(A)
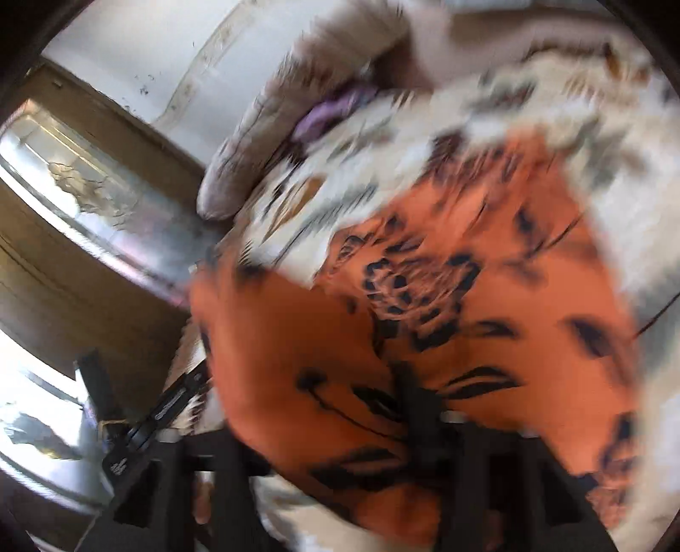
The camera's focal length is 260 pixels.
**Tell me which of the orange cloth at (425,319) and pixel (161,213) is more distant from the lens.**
pixel (161,213)

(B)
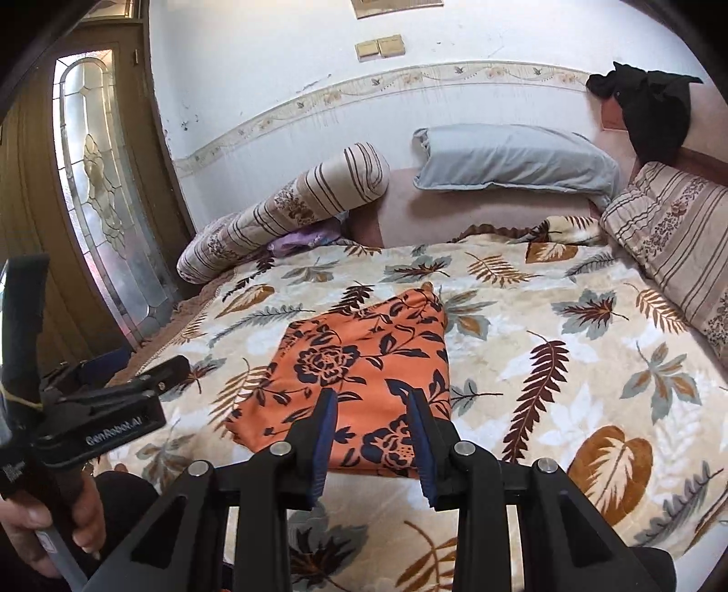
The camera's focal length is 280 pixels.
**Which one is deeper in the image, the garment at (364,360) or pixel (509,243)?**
pixel (509,243)

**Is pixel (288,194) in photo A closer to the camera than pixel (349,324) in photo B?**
no

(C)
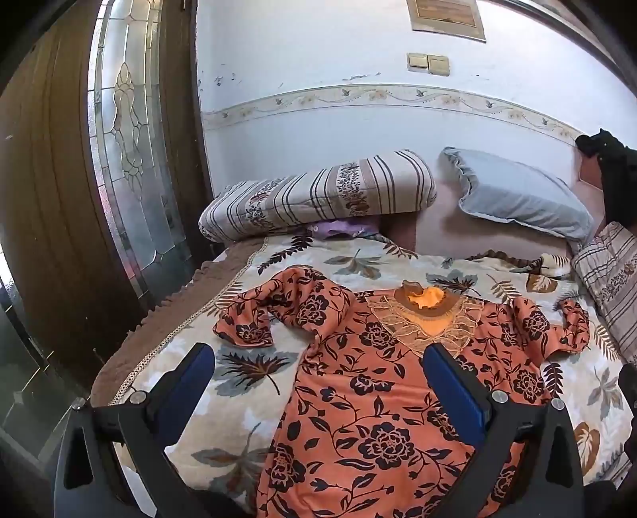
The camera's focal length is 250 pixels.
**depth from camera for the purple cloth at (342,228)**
about 697 mm

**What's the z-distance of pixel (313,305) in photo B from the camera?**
about 578 mm

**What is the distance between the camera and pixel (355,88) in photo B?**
about 758 mm

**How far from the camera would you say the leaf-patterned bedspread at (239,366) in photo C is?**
about 392 mm

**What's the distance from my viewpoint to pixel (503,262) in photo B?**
about 565 mm

